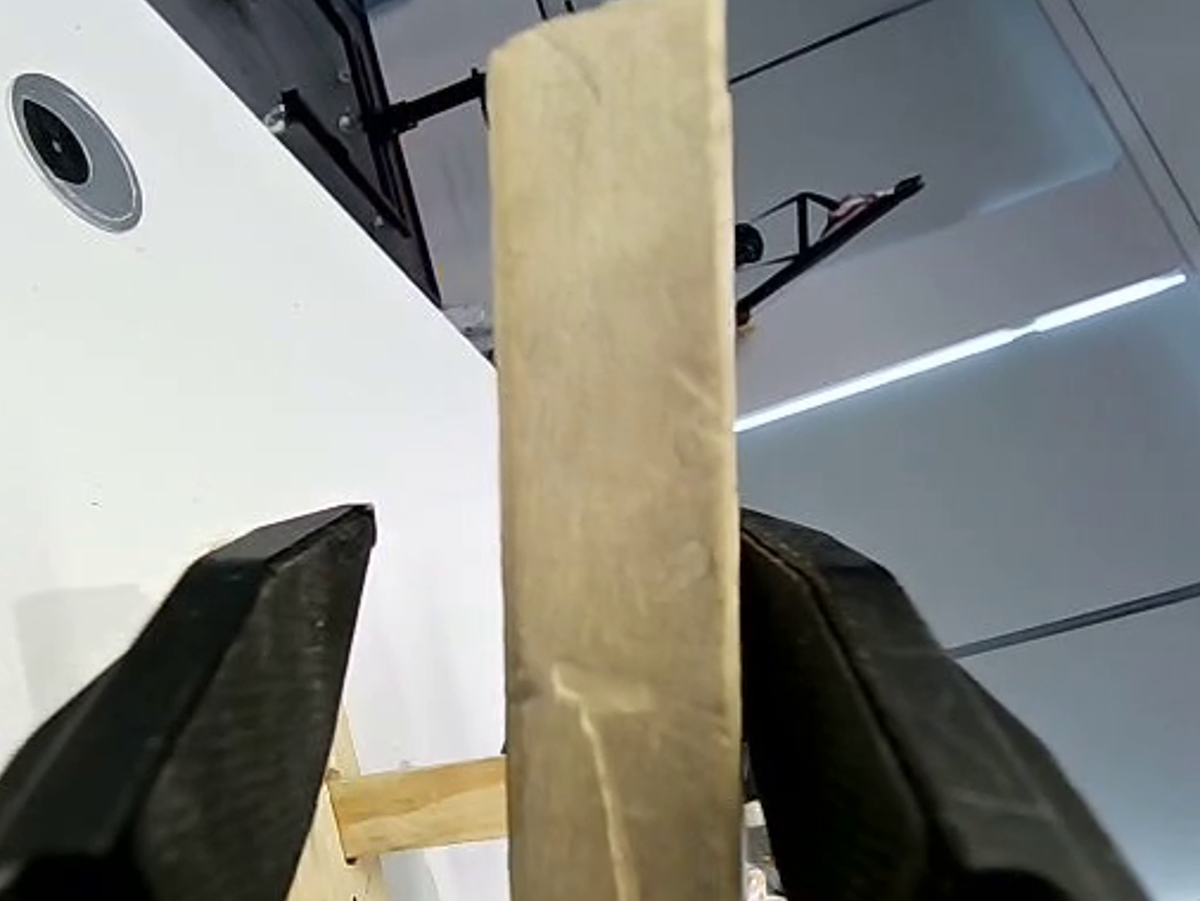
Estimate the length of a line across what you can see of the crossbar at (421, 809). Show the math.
Actual span ~ 2.8 cm
Edge pixels: (415, 768), (427, 848)
Span in the image = sqrt((427 - 415)**2 + (848 - 768)**2) = 81 px
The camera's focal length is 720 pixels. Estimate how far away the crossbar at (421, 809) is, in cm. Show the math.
Depth = focal length * actual span / span in the image = 720 * 2.8 / 81 = 24.9 cm
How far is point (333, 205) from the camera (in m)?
0.507
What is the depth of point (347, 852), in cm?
26.4
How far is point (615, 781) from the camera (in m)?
0.068
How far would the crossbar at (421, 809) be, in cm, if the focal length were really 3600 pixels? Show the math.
Depth = focal length * actual span / span in the image = 3600 * 2.8 / 81 = 124.4 cm
